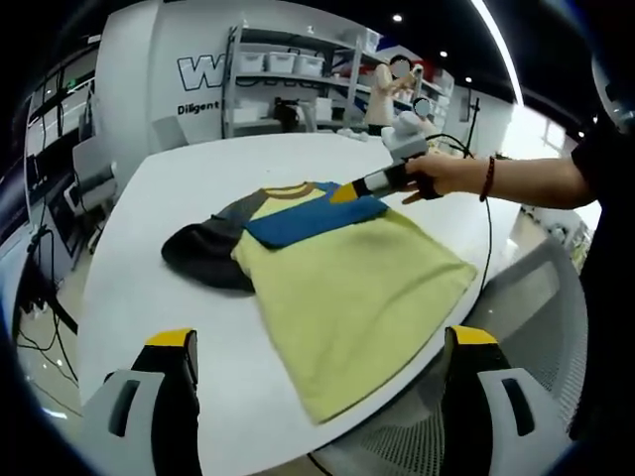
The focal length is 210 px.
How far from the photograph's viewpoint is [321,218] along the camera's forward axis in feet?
1.310

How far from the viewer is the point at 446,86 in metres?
3.246

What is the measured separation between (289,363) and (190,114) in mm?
2749

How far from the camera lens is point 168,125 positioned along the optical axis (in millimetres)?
1327

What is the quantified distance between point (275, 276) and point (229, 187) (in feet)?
1.042

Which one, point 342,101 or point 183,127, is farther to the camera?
point 342,101

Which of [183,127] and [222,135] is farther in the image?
[222,135]

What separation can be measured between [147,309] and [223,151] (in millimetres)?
735

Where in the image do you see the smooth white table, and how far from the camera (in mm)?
[149, 297], 208 mm

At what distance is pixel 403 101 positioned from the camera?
2.833 m

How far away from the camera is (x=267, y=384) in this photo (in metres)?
0.165

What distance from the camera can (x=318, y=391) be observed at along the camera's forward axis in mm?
165

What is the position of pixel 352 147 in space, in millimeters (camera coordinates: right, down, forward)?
(155, -463, 993)

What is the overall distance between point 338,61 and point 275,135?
2583 millimetres

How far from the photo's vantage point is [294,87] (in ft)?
7.789

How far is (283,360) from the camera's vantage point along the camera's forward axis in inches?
7.43

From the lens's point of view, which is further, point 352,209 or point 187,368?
point 352,209

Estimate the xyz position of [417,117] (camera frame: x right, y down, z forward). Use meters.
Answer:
(0.152, -0.193, 0.272)
